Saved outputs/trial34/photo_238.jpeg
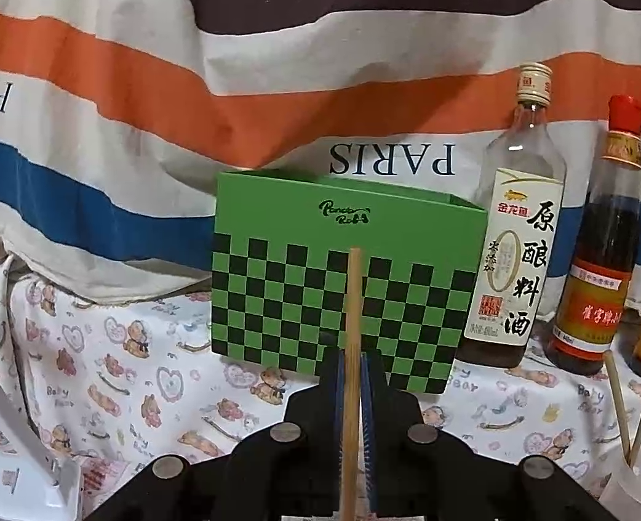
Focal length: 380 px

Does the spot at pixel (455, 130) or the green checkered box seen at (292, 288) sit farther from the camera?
spot at pixel (455, 130)
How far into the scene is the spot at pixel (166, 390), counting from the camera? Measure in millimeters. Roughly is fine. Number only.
311
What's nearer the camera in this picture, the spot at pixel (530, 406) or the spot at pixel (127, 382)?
spot at pixel (530, 406)
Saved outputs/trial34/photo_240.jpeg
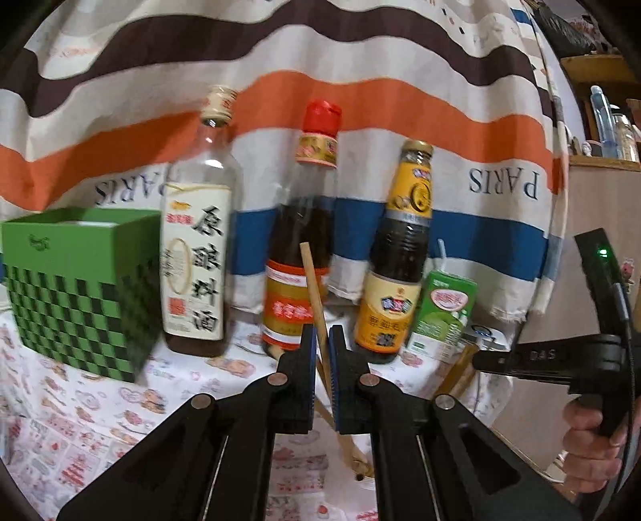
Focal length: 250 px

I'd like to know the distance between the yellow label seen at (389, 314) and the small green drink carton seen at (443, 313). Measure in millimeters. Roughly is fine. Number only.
87
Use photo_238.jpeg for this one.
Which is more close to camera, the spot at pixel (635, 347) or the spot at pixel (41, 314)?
spot at pixel (635, 347)
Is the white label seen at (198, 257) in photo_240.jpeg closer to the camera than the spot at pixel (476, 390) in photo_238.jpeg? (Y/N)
Y
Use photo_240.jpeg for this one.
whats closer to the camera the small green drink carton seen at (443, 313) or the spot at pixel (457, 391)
spot at pixel (457, 391)
